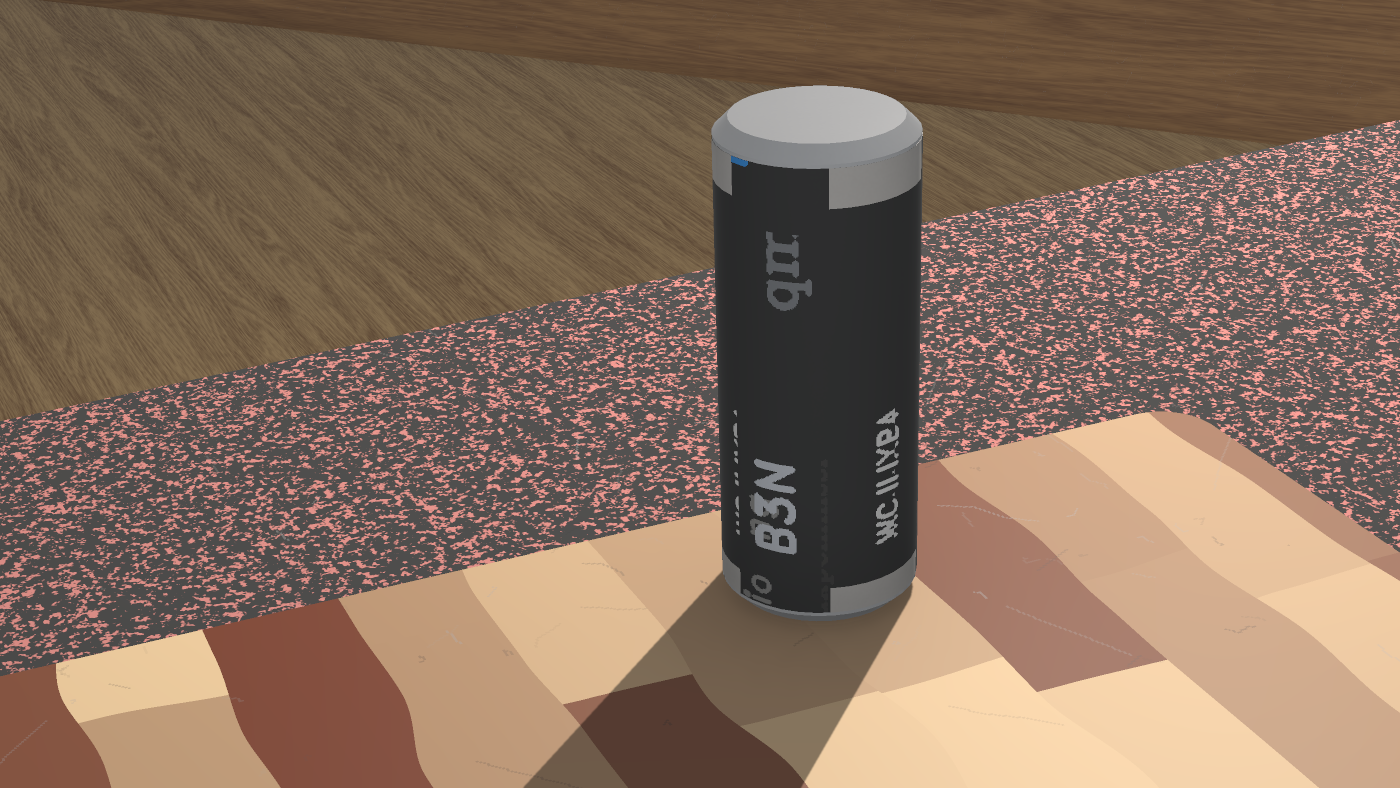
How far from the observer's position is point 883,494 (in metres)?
0.620

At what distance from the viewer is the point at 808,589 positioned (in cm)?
62.6

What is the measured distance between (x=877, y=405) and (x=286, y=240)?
2.947m

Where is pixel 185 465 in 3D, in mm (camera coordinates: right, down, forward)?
(-158, 22, 734)

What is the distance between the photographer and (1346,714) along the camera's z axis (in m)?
0.588

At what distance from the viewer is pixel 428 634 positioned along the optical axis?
63.4cm

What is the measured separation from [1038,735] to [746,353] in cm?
12.0

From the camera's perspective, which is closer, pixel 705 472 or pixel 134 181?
pixel 705 472

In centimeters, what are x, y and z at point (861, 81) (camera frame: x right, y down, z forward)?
(27.0, -52.2, 398.9)

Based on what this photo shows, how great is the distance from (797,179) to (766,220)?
14 mm

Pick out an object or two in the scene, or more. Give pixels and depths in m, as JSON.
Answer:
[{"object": "can", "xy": [818, 347], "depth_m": 0.596}]

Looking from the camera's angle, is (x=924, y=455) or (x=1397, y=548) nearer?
(x=1397, y=548)

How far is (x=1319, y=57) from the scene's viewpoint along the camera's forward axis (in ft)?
11.964

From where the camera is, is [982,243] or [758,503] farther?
[982,243]

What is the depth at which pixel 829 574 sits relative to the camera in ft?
2.047

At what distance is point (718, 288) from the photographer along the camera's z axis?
0.610 metres

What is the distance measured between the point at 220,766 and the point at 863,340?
0.622ft

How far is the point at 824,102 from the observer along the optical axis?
1.986 ft
